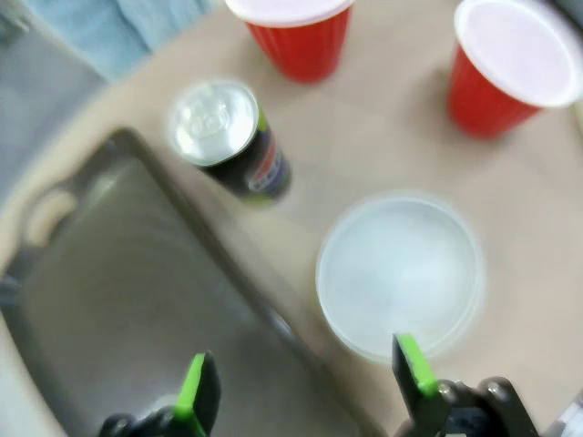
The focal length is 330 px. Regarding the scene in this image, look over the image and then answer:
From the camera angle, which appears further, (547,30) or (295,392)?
(295,392)

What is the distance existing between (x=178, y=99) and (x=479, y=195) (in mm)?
293

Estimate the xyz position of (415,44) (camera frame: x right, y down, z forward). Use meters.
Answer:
(0.122, -0.176, 0.276)

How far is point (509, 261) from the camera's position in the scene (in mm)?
238

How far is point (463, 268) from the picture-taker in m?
0.239

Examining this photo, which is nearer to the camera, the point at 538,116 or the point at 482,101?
the point at 482,101

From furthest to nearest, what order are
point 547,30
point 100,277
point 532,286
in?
point 100,277 → point 532,286 → point 547,30

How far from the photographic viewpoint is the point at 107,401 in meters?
0.262

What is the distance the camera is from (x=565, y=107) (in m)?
0.246

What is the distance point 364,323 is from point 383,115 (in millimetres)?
175

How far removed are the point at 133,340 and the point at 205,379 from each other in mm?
198

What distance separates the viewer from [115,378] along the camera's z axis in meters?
0.264

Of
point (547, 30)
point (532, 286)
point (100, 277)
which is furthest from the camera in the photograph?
point (100, 277)

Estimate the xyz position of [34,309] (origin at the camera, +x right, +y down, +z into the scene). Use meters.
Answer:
(-0.295, 0.098, 0.288)

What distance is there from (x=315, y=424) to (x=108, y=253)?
0.793 feet

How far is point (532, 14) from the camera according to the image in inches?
6.28

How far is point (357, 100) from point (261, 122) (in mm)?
139

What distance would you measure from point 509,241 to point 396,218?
108 mm

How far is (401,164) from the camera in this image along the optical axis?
262 millimetres

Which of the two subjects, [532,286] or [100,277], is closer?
[532,286]

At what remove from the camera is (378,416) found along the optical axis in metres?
0.236

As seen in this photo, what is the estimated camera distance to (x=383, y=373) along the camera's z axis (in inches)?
9.48

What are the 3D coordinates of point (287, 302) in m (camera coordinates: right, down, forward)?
(-0.003, 0.063, 0.258)
